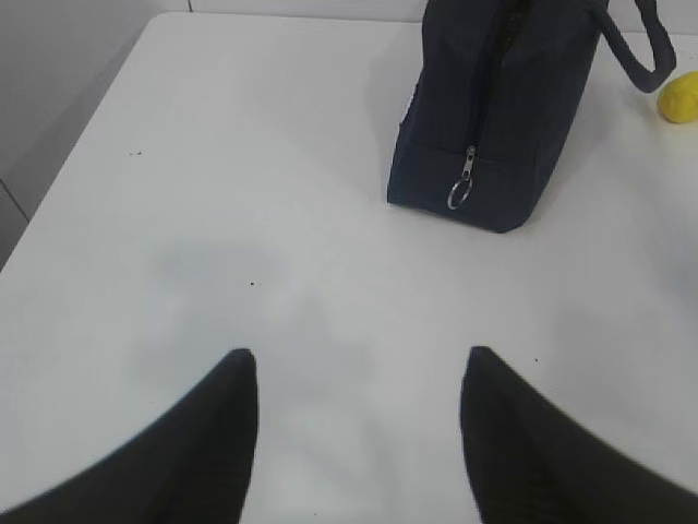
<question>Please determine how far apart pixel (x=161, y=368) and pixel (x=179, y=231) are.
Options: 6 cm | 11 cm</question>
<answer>11 cm</answer>
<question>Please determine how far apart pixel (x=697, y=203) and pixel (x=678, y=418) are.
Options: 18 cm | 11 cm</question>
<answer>18 cm</answer>
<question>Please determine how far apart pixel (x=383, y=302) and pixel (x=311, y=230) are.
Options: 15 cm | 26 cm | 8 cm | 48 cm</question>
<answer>8 cm</answer>
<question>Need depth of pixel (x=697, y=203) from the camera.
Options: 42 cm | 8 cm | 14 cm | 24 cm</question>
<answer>42 cm</answer>
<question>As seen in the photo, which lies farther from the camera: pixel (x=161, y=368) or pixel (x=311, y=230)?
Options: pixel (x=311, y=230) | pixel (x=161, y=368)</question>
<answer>pixel (x=311, y=230)</answer>
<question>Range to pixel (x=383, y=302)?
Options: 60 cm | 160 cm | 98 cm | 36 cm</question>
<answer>36 cm</answer>
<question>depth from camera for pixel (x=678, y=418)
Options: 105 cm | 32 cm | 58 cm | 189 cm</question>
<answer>32 cm</answer>
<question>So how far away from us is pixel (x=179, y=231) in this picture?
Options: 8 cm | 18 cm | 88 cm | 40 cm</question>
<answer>40 cm</answer>
